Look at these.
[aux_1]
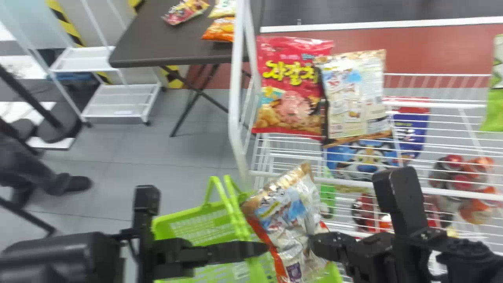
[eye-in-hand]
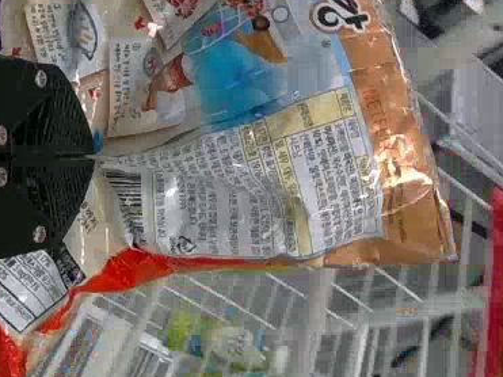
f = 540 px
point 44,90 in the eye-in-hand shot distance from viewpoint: 14.1 centimetres
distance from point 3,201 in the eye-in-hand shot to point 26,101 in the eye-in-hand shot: 2.6 centimetres
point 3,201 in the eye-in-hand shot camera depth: 13.1 centimetres
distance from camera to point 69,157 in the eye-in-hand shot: 15.5 centimetres
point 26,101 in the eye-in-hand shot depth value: 13.6 centimetres
